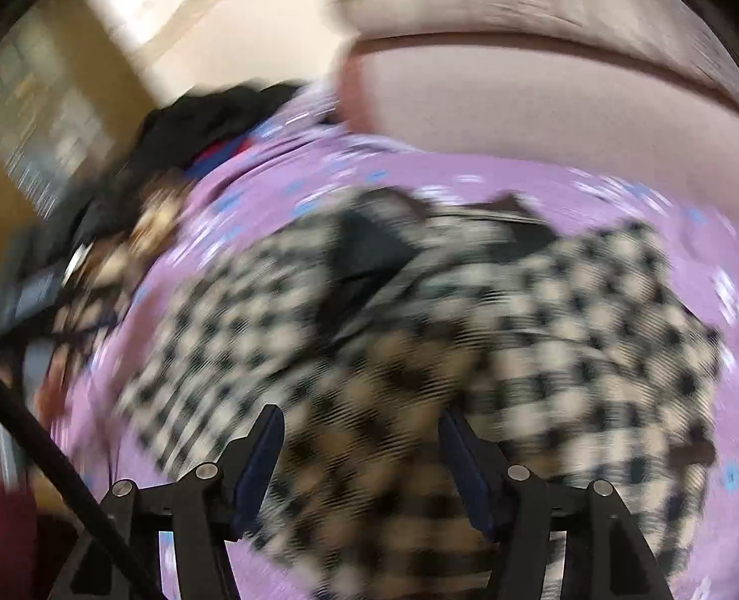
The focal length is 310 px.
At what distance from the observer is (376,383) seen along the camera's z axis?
0.15 m

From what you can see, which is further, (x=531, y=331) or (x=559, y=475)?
(x=531, y=331)

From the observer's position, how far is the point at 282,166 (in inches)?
17.41

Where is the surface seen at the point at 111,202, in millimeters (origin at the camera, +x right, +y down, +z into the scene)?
(-428, -179, 364)

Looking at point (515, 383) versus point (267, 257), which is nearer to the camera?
point (515, 383)

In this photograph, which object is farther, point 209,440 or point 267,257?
point 267,257

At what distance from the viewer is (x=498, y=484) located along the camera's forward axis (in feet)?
0.21

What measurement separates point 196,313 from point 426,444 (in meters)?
0.23

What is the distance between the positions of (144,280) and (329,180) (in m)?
0.33

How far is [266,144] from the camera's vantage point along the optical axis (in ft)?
1.52

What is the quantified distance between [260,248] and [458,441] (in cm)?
24.8

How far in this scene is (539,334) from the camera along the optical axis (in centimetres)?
15.9

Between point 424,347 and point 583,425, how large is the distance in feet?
0.31

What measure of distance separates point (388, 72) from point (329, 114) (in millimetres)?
171

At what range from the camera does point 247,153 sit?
1.494 feet

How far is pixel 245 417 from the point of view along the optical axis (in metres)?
0.17

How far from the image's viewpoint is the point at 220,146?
1.870 ft

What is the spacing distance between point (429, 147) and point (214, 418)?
0.42 meters

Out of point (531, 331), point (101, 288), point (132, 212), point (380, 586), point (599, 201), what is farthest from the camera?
point (132, 212)

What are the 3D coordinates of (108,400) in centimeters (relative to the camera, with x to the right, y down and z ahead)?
(-33.1, 11.7, 27.1)

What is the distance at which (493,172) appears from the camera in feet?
1.02

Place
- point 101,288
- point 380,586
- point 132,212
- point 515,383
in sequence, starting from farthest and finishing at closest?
point 132,212, point 101,288, point 515,383, point 380,586

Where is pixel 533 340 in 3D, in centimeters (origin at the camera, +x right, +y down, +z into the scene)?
(9.0, 2.0, 15.2)
